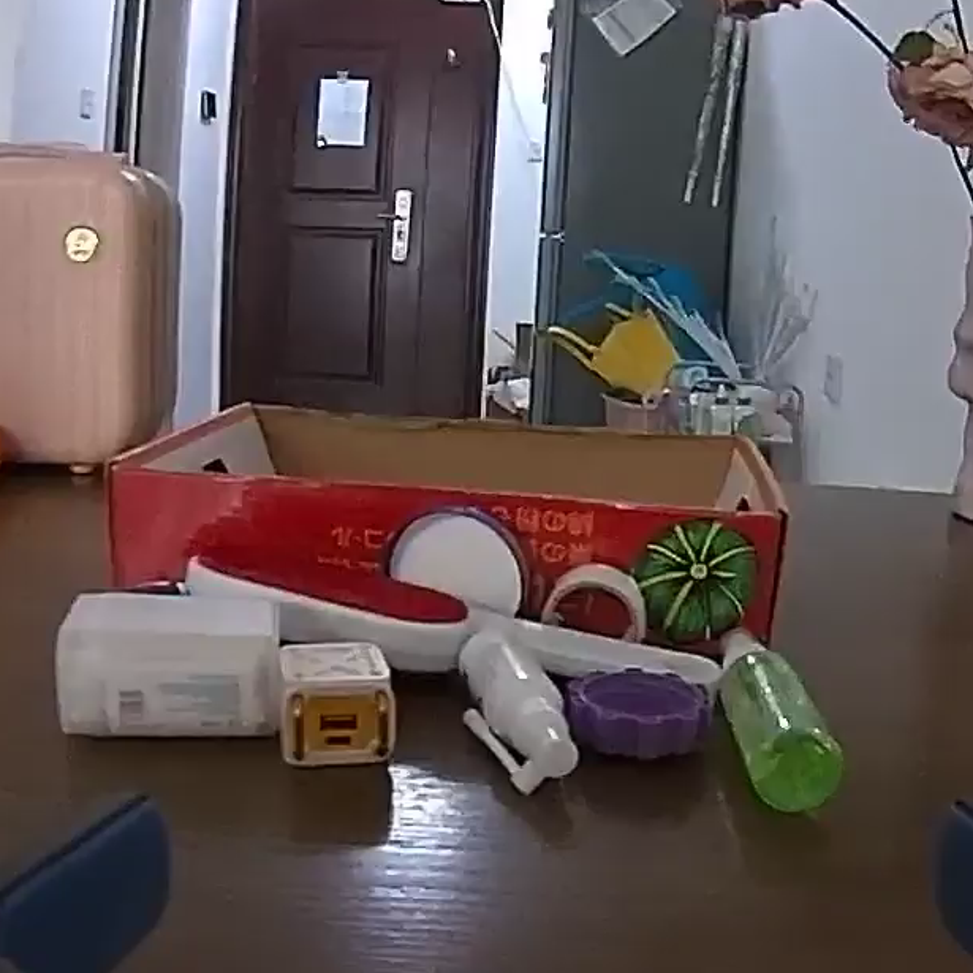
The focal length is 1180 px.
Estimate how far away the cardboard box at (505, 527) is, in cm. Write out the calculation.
True size ~ 32.7 cm
Edge pixels: (107, 501), (783, 546)
Size in the image = sqrt((783 - 107)**2 + (546 - 501)**2) = 677 px
Distance from the camera = focal length * true size / size in the image = 1180 * 32.7 / 677 = 57.0 cm
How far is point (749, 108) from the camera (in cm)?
312.7
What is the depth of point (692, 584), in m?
0.537
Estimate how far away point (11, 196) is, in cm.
78.2
